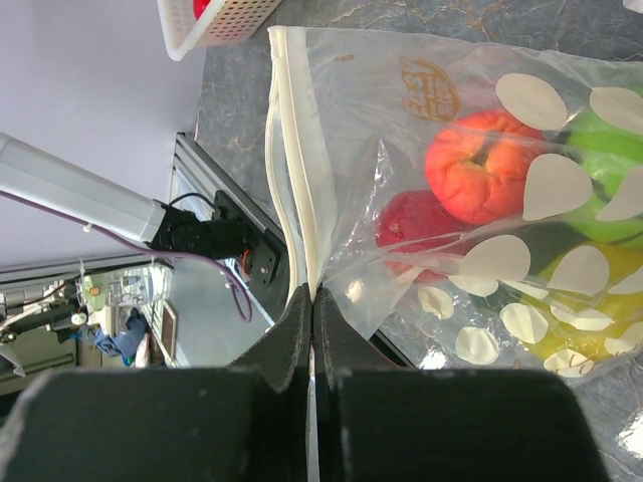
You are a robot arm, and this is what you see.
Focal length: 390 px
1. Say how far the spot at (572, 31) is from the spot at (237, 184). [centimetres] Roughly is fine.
48
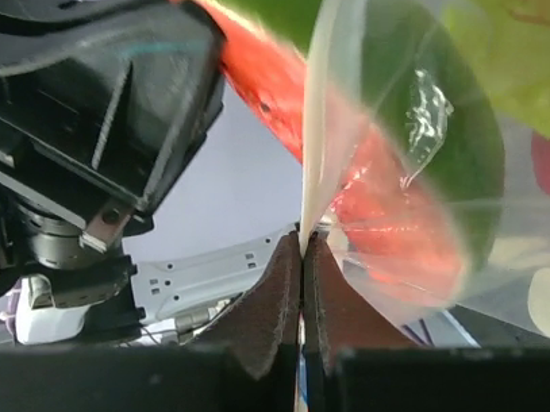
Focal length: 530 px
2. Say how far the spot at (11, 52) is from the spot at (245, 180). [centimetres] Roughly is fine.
74
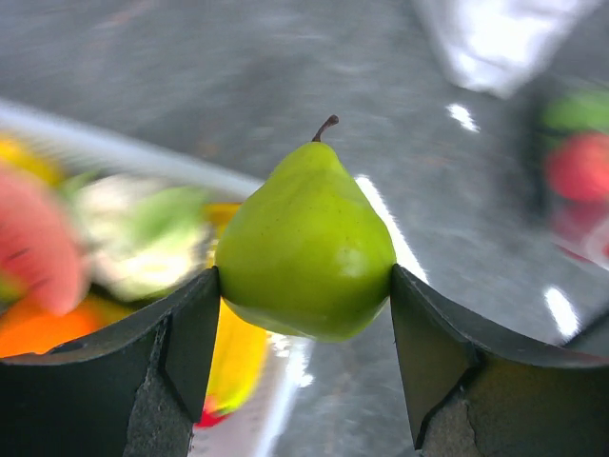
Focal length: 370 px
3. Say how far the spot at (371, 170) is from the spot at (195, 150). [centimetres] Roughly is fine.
19
